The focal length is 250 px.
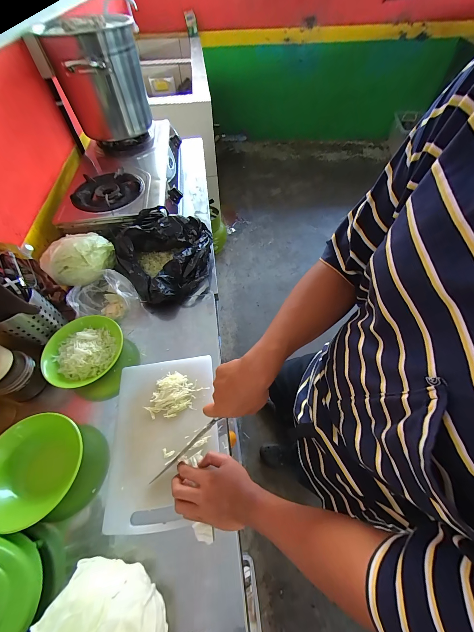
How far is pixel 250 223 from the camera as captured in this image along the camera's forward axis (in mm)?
2028

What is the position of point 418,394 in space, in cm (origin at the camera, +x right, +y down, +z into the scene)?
(15.5, 6.7, 21.2)

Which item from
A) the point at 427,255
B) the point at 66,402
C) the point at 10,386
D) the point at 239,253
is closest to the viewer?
the point at 427,255

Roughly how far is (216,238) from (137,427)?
1441mm

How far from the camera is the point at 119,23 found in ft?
2.24

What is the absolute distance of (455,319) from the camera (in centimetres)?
19.0

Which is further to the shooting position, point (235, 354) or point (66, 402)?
point (235, 354)

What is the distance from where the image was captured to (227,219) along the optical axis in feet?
7.17

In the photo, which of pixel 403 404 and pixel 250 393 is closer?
pixel 403 404

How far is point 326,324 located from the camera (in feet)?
1.30

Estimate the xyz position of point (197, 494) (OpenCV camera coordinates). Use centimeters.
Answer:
(-6.4, 28.9, 40.2)

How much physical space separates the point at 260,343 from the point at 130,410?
339mm

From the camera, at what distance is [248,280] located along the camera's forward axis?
173.2 centimetres

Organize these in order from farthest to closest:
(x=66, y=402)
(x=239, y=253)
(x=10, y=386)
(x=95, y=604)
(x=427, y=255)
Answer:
(x=239, y=253) > (x=66, y=402) > (x=10, y=386) > (x=95, y=604) > (x=427, y=255)

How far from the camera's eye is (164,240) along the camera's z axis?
2.287 ft

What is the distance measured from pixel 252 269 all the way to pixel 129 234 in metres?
1.19

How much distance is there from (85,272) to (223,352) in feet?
3.01

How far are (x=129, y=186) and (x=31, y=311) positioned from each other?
48.7cm

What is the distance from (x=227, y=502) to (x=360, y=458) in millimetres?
238

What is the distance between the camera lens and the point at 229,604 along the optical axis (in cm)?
38.0

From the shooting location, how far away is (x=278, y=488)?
105.5 cm

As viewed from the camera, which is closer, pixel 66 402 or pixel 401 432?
pixel 401 432

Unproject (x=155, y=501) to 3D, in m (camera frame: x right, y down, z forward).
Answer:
(-0.143, 0.327, 0.439)
